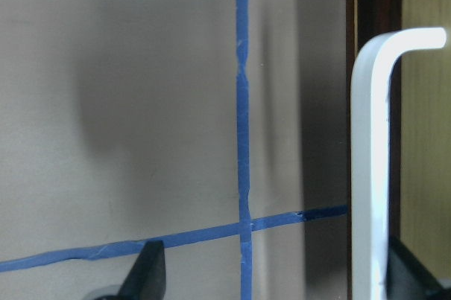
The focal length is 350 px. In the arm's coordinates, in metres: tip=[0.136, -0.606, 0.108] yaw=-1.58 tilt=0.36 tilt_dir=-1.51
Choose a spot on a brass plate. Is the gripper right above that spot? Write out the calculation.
Brass plate: pixel (440, 128)
Where the gripper would land: (205, 185)
Offset right in the picture ≈ 0.078 m
Offset up in the picture ≈ 0.053 m
Picture right, in the arm's axes = (cos(yaw), sin(yaw)) = (cos(-1.58), sin(-1.58)) = (-0.009, -1.000)
Picture up, in the arm's axes = (-sin(yaw), cos(yaw)) = (1.000, -0.009)
Move = offset right × picture right + offset up × picture up = 0.078 × (-0.009, -1.000) + 0.053 × (1.000, -0.009) = (0.052, -0.078) m
Goal = tip + move = (0.136, -0.606) + (0.052, -0.078) = (0.188, -0.684) m
Length of the move = √(0.052² + (-0.078)²) = 0.094 m
Lined up (within 0.02 m)? 0.094 ≥ 0.02, so no
